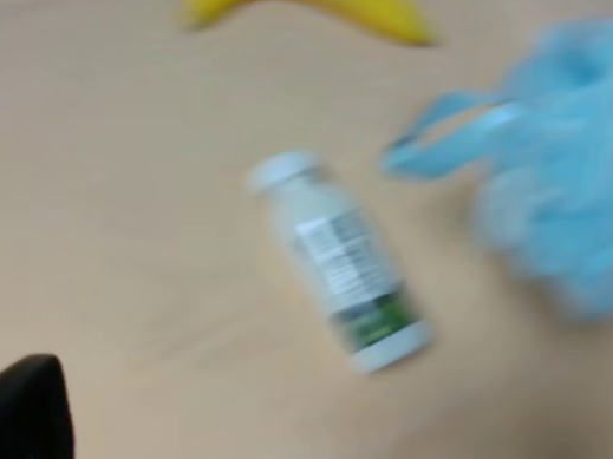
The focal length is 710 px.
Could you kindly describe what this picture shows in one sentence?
This blurry picture shows a small white bottle with a label lying on a beige surface, with a light blue bath puff to its right, part of a yellow banana-like object at the top, and a dark object at the lower left edge.
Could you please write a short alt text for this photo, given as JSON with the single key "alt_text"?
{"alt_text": "A blurry view of a white bottle, a light blue bath puff and a yellow banana-like object on a beige surface."}
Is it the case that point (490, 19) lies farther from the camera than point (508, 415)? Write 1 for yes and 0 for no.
1
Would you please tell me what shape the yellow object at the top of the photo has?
It has a long, curved shape, like an arc.
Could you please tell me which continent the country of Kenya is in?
Kenya is in Africa.
